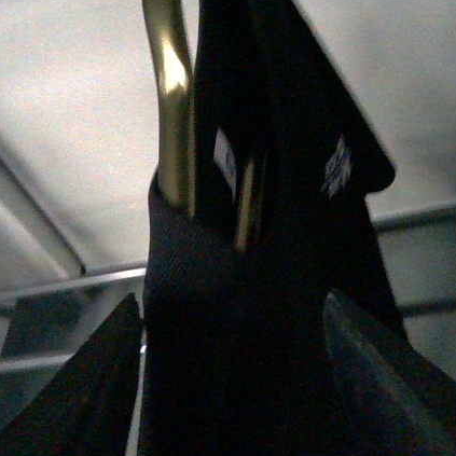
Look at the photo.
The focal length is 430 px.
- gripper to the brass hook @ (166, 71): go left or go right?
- Left!
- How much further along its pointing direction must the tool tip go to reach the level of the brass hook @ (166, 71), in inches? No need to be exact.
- About 1 in.
